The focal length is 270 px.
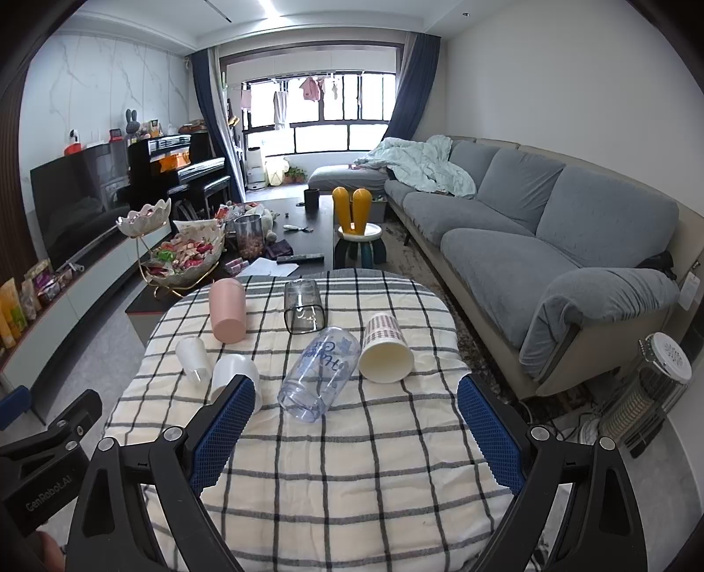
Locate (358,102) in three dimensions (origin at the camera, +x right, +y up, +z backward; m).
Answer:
(0.036, 3.424, -3.720)

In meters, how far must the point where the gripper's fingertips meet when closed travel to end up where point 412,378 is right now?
0.271

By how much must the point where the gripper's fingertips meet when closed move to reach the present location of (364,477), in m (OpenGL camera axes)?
(0.008, -0.158, -0.128)

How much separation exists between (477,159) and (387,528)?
2388mm

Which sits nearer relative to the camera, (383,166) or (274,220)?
(274,220)

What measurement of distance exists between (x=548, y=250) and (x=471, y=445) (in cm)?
113.3

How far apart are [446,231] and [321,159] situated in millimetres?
3863

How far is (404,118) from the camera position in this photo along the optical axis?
2.726 m

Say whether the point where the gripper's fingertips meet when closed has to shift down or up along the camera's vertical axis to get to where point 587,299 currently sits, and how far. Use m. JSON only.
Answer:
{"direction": "up", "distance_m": 0.043}

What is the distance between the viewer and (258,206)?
1075 millimetres

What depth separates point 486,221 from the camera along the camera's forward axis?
1285 mm

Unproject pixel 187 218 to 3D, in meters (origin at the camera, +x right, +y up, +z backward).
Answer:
(-1.553, 0.782, -2.062)

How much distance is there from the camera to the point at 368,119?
12.943 feet

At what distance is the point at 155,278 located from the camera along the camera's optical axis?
0.623 meters

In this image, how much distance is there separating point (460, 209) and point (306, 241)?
93.4cm

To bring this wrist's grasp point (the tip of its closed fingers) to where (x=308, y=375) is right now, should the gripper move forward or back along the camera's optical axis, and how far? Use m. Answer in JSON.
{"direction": "forward", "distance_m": 0.175}

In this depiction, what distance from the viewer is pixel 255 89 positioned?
3119mm

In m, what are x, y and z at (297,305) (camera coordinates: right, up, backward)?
(-0.103, -0.005, -0.471)

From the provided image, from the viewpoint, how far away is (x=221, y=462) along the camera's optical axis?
0.073 meters

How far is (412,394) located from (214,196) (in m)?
3.069

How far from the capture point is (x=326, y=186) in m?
2.421

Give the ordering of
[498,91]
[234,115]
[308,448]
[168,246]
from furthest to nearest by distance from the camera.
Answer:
[234,115], [498,91], [168,246], [308,448]

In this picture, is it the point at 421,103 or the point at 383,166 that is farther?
the point at 421,103

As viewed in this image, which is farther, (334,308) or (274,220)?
(274,220)

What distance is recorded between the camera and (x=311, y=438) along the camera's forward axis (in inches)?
11.78

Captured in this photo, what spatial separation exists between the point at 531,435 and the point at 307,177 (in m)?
4.944

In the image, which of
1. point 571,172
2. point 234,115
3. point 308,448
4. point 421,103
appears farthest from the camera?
point 234,115
